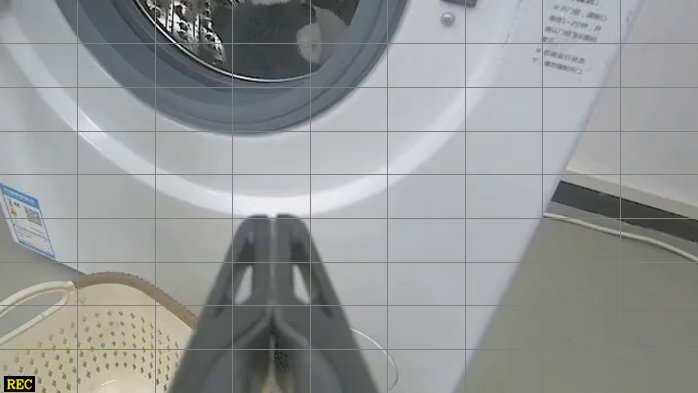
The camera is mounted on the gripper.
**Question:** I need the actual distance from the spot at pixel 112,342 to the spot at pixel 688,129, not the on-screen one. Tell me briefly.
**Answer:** ~0.867 m

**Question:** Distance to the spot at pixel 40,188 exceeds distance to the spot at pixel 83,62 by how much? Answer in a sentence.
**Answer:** It's 0.113 m deeper.

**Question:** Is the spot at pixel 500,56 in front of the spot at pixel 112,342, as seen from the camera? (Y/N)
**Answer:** Y.

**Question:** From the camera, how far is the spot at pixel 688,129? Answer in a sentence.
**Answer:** The depth is 0.894 m.

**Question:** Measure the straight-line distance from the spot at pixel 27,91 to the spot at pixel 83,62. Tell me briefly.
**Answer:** Estimated: 0.083 m.

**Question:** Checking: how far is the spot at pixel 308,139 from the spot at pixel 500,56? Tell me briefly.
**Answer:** 0.171 m

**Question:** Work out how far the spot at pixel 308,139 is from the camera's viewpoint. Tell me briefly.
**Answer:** Maybe 0.470 m.

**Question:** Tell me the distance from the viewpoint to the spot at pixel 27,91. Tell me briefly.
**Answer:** Estimated at 0.533 m.

